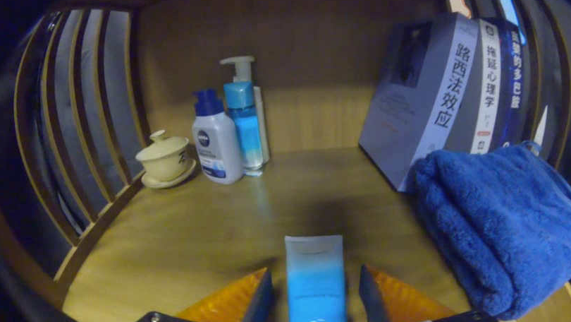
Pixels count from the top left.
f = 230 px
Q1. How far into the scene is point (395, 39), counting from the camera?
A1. About 27.4cm.

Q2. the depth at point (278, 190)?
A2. About 27.2cm.

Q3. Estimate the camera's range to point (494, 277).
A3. About 7.4cm.

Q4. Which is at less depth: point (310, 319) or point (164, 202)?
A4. Point (310, 319).

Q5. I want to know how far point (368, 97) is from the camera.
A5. About 33.8cm.

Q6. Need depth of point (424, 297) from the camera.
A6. About 8.0cm.

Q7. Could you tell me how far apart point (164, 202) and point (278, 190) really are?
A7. About 15.5cm.

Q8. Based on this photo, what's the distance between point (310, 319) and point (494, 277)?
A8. About 11.3cm.

